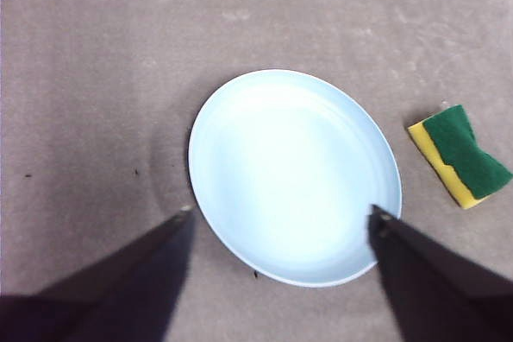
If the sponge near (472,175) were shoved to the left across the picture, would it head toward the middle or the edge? the middle
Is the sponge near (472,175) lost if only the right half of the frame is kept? no
